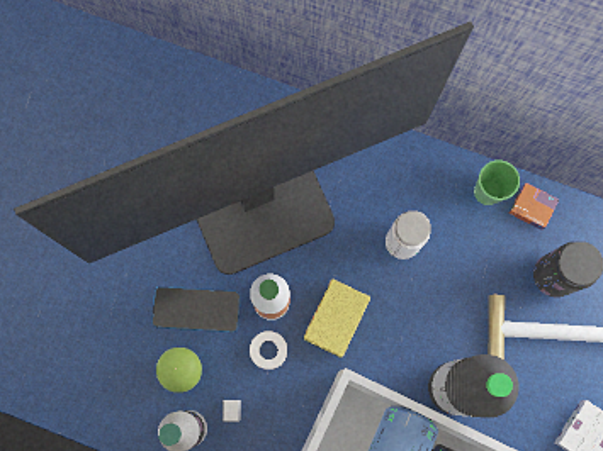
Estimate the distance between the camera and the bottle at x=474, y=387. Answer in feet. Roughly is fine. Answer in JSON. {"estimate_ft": 4}
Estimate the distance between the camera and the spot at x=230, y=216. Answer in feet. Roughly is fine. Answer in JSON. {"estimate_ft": 5}
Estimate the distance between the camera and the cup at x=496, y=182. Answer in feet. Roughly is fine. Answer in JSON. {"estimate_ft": 5}
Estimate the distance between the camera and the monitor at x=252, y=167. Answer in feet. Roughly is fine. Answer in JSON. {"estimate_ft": 4}
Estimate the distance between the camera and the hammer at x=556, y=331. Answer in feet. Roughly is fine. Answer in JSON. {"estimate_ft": 5}
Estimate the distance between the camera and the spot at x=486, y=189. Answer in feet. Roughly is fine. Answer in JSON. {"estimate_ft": 5}
